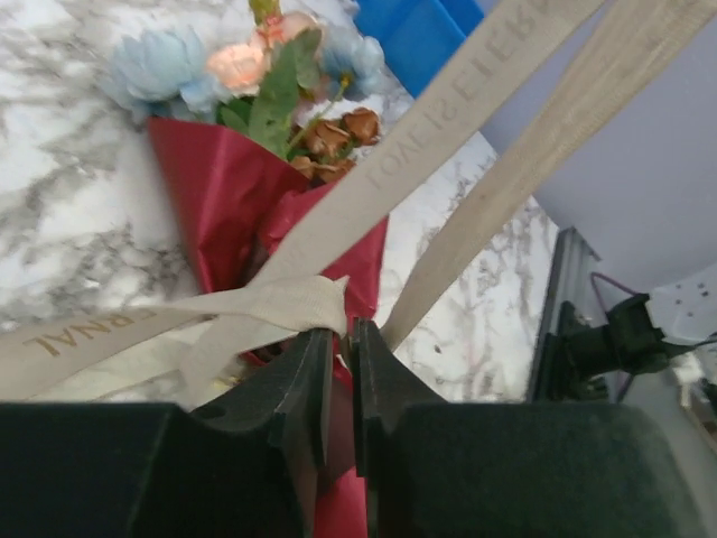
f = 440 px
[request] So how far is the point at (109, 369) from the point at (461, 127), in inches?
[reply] about 9.9 in
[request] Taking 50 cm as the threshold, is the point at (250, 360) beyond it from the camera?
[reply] no
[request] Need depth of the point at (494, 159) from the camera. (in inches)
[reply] about 29.7 in
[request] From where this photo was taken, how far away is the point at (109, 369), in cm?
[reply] about 26.6 cm
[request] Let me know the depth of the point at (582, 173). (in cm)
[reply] about 76.8 cm
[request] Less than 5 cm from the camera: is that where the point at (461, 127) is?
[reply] no
